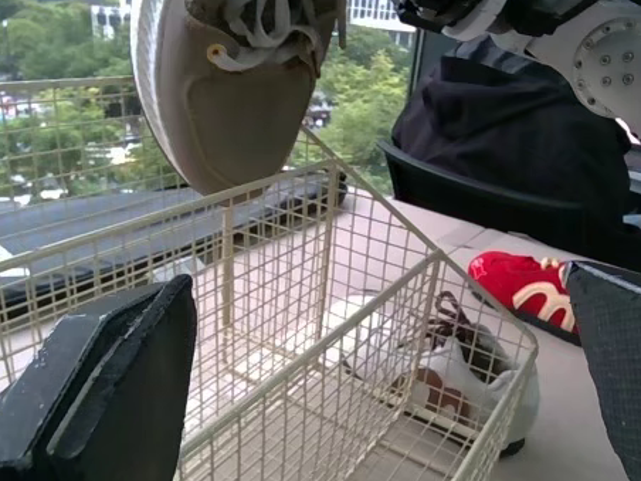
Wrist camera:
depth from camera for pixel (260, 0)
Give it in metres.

about 0.228 metres

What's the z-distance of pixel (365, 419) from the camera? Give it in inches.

about 15.1 inches

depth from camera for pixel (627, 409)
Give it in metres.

about 0.083 metres

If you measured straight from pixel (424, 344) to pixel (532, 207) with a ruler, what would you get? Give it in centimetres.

about 52.4 centimetres

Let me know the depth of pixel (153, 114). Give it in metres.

about 0.257 metres

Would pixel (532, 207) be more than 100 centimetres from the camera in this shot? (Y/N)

N

